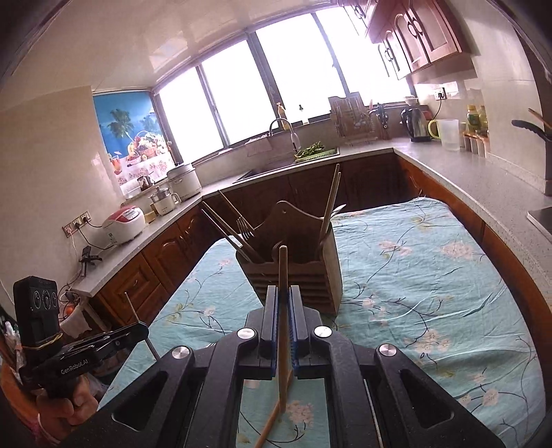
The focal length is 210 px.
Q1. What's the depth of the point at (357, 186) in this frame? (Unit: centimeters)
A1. 120.2 cm or so.

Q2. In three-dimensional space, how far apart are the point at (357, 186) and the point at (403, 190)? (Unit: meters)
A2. They're about 0.290 m apart.

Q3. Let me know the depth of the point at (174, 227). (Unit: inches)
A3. Looks like 48.4 in.

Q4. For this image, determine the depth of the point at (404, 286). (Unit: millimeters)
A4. I'd say 303 mm.

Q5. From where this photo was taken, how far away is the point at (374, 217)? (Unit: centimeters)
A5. About 52.2 cm from the camera.

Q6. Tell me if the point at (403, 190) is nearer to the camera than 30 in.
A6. No.

